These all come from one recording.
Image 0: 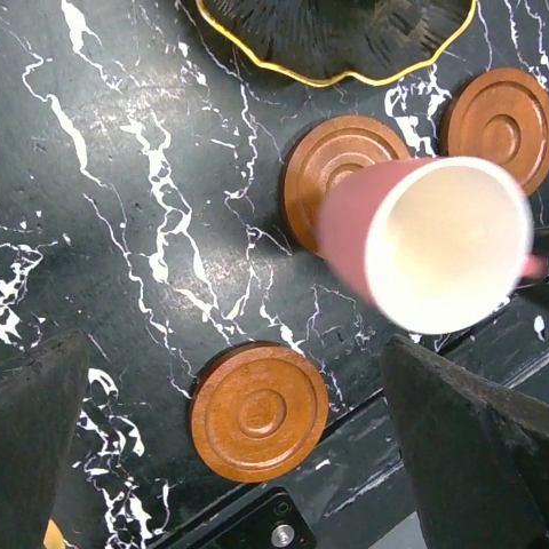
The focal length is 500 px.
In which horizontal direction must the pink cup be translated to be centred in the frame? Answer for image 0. Left
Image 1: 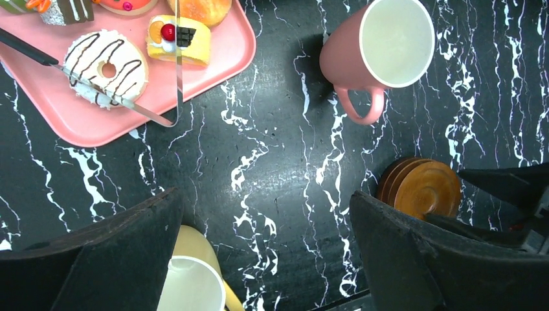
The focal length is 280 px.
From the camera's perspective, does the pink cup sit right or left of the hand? Right
